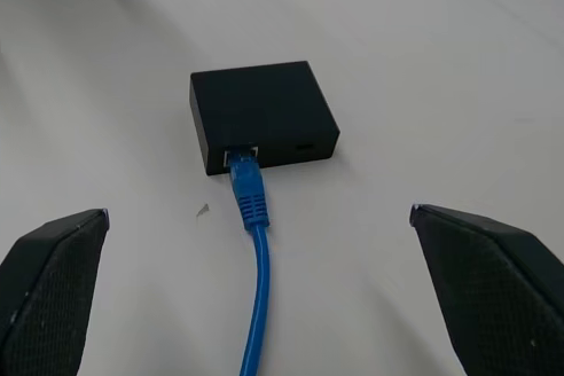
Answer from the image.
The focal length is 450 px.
Operator: 0.04 m of clearance, enough for the small black box at (268,109)? (Y/N)
Robot: N
Operator: How far does the camera sit from the small black box at (268,109) in m? Just the number.
Robot: 0.191
